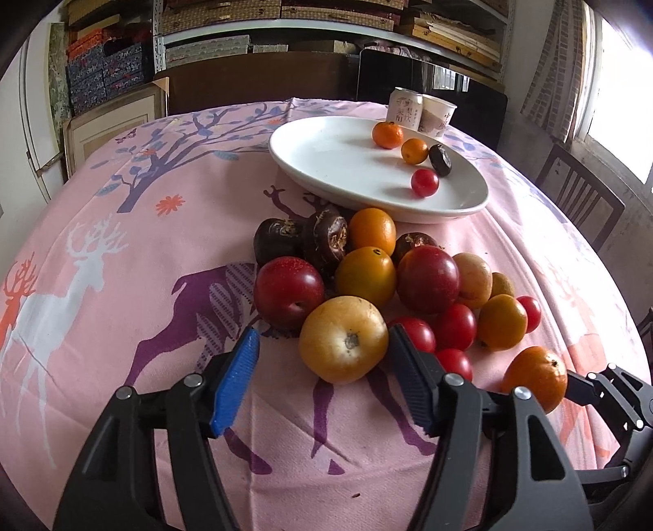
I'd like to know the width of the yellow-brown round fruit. 43 mm.
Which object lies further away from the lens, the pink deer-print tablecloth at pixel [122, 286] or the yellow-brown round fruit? The pink deer-print tablecloth.
